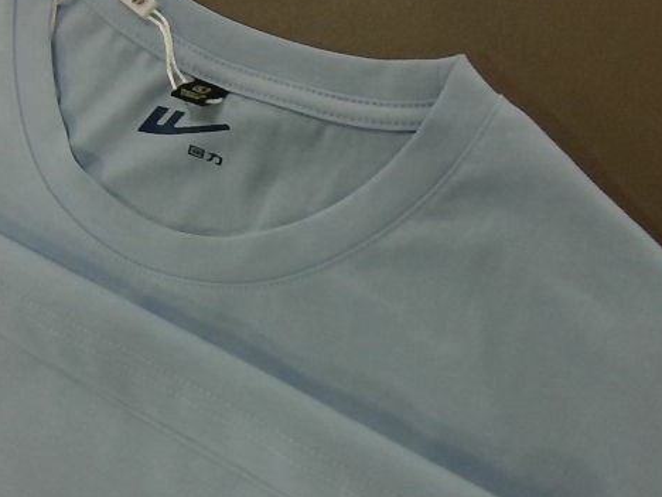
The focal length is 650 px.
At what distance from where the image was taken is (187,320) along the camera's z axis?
0.241 m

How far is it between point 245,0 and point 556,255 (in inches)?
5.66

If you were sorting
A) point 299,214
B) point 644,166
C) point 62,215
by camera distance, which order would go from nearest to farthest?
point 644,166
point 299,214
point 62,215

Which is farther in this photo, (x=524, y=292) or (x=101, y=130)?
(x=101, y=130)

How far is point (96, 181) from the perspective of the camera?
251 mm

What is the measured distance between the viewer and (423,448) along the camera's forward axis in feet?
0.722

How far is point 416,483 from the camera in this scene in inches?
8.54

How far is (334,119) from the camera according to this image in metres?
0.231

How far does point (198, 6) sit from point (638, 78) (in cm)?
15.8

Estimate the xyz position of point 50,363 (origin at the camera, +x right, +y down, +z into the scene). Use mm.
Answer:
(-107, 44, 253)

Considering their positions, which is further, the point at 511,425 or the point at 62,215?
the point at 62,215

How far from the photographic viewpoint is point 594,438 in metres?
0.208

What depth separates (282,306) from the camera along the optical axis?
23.3 cm

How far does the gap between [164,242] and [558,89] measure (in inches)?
5.86

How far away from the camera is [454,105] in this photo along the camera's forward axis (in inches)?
8.71

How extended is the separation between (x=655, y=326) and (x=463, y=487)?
8.0 cm

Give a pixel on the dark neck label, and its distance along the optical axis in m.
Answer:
[201, 92], 0.244 m

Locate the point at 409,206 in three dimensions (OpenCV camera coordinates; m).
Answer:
(0.027, -0.015, 0.224)
